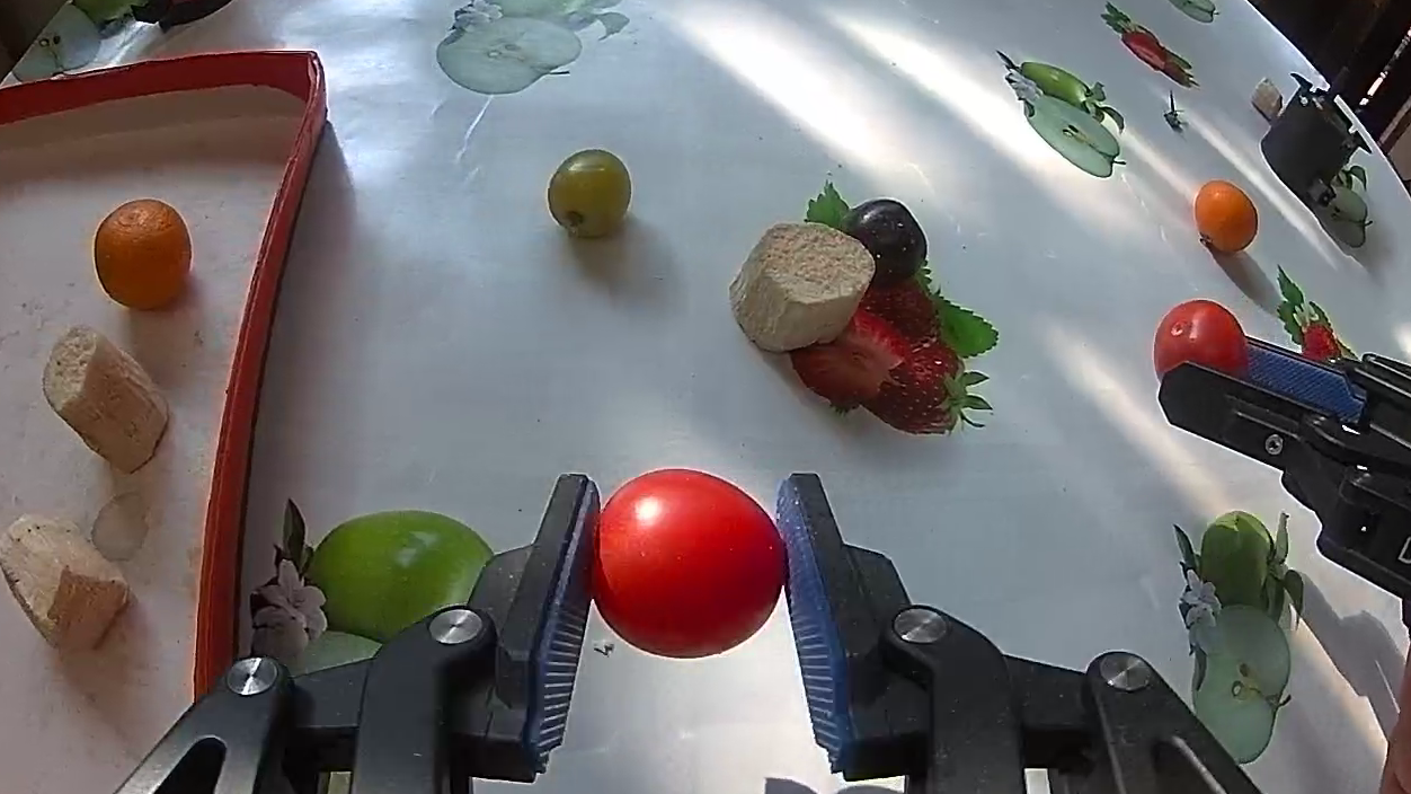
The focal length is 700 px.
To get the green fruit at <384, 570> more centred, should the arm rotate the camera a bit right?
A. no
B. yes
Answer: A. no
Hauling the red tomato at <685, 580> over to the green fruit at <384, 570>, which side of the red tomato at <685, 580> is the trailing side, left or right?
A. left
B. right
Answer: B. right
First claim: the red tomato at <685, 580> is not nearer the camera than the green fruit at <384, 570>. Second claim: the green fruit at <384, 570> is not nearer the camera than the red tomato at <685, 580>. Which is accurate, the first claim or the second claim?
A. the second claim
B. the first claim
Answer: A. the second claim
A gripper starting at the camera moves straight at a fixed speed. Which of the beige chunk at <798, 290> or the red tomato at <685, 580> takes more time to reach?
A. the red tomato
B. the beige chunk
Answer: B. the beige chunk
